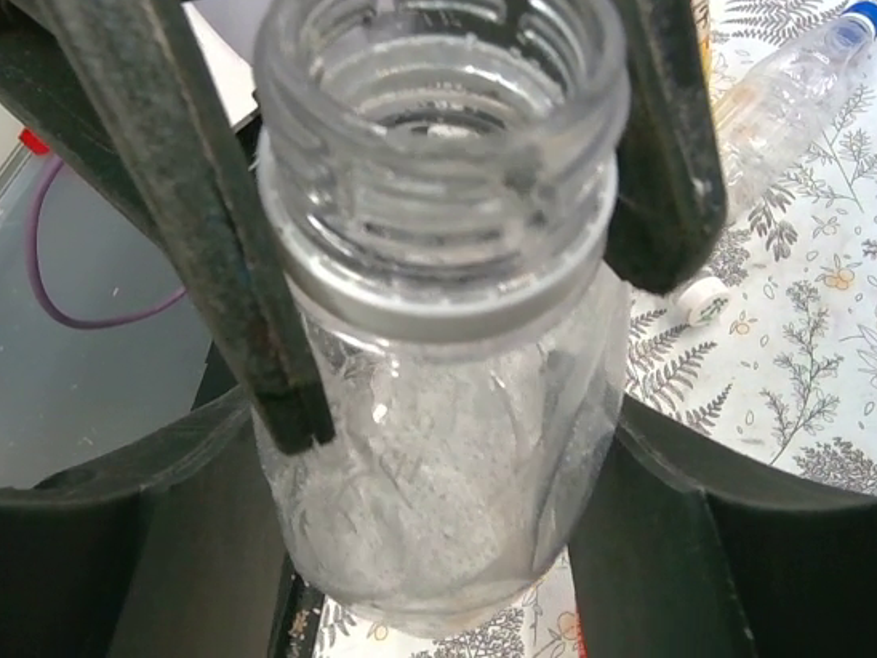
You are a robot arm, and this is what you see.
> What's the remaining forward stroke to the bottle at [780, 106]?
Around 30.5cm forward.
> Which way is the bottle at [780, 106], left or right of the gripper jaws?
I'd say right.
